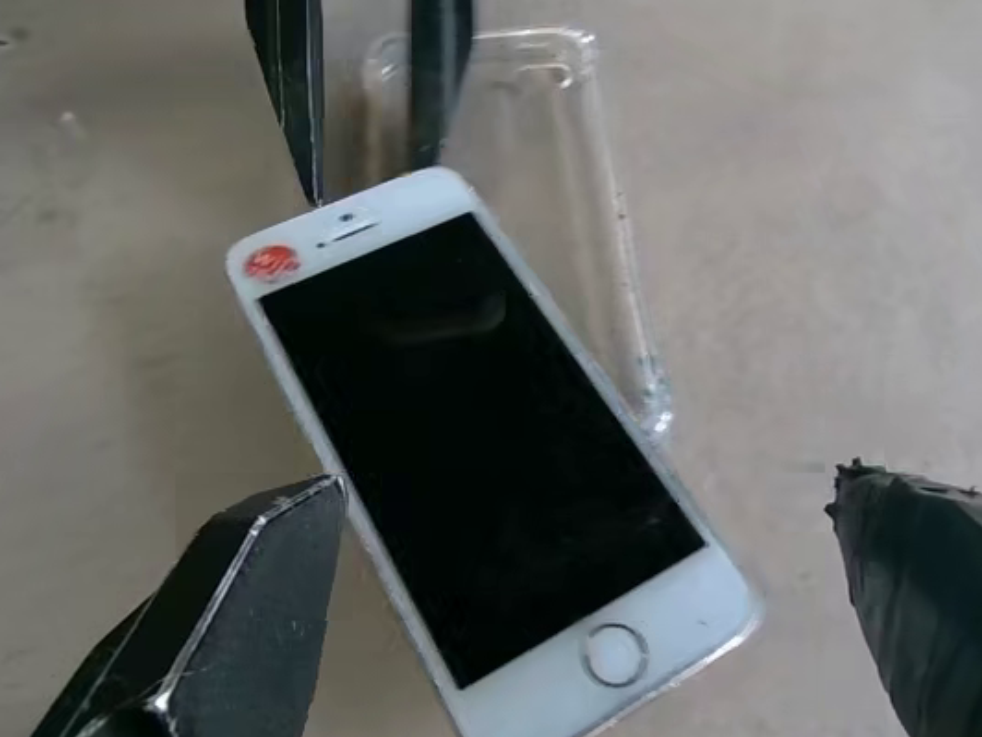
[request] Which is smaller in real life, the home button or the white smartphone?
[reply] home button
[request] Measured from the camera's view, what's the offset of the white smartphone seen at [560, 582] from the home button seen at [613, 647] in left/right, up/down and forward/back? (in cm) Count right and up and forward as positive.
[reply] (-0.8, +1.0, +0.4)
